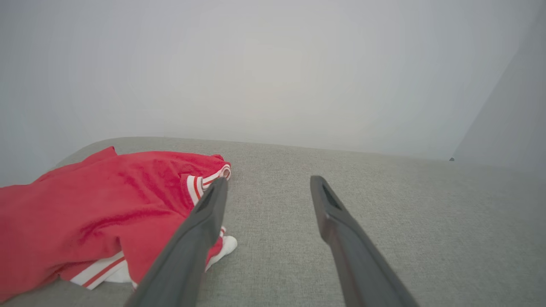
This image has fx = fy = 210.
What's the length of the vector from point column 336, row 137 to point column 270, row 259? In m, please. ~0.475 meters.
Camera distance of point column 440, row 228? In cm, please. ~26.7 centimeters.
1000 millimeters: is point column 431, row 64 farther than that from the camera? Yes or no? No.
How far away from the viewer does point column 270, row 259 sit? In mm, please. ~217 millimeters.
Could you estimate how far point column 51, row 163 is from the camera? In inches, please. ~24.5 inches.
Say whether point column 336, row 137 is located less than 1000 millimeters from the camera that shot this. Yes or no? Yes.
